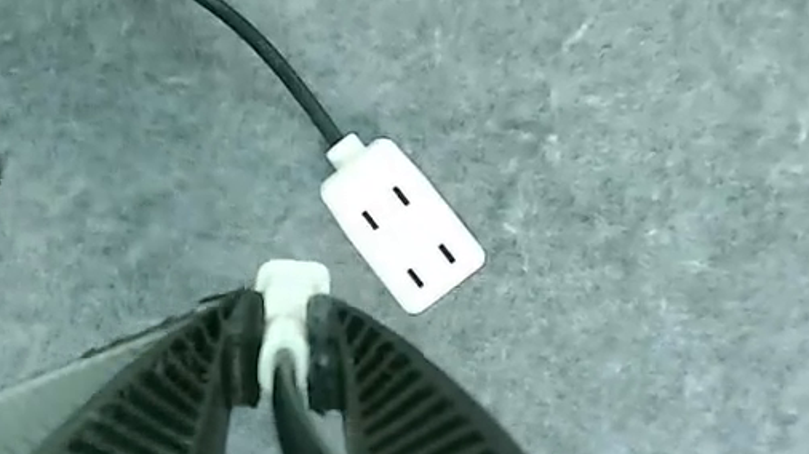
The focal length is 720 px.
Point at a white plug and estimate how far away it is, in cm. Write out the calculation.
Position in the image: (387, 207)
Endpoints: (338, 144), (451, 289)
Span in pixels = sqrt((451 - 338)^2 + (289 - 144)^2) = 184 px
True span: about 5.6 cm
Distance = focal length * true span / span in pixels = 720 * 5.6 / 184 = 21.9 cm
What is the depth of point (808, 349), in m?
0.21
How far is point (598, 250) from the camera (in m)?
0.22
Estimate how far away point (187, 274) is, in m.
0.25
